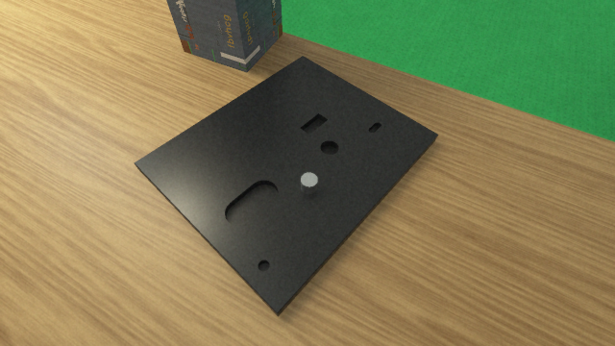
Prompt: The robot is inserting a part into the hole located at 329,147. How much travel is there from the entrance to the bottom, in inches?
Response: 0.3

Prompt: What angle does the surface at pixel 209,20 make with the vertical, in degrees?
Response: 0

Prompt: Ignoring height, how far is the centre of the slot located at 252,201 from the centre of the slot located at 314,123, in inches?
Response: 3.6

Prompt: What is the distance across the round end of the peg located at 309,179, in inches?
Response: 0.5

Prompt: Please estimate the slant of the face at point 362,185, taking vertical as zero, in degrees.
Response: 90

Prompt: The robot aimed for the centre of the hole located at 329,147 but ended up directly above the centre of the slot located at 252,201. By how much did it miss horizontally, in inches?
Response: 3.1

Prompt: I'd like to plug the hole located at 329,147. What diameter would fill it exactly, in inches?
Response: 0.6

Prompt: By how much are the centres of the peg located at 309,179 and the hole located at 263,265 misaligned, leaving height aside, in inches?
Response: 2.6

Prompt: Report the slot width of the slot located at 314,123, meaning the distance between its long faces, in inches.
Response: 0.4

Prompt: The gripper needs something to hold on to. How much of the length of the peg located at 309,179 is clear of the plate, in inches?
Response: 0.4

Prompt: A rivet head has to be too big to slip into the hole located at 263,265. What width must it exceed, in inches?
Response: 0.3

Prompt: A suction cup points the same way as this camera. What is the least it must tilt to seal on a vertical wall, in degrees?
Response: 55

